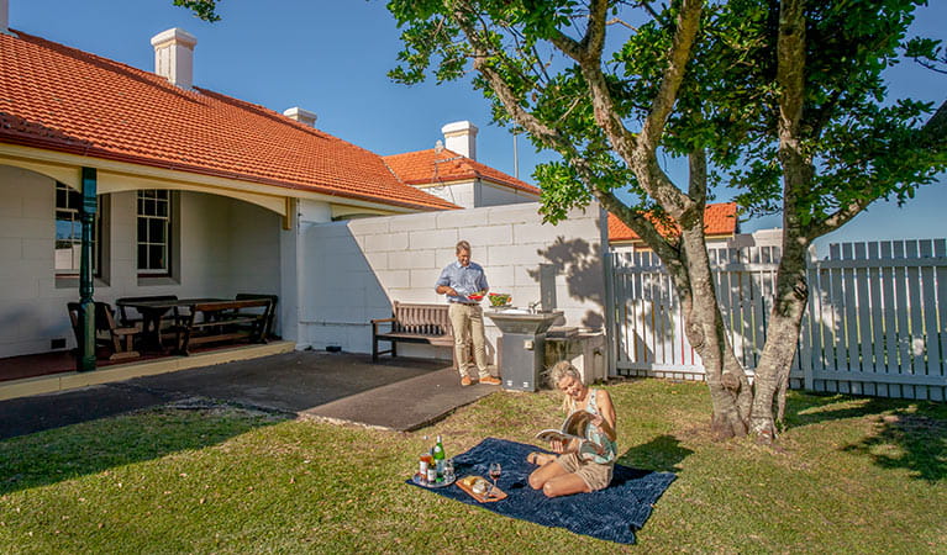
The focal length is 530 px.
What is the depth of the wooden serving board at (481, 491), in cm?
343.9
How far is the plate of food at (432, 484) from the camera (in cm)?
364.8
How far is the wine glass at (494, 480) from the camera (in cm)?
367.0
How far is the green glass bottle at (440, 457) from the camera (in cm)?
370.6
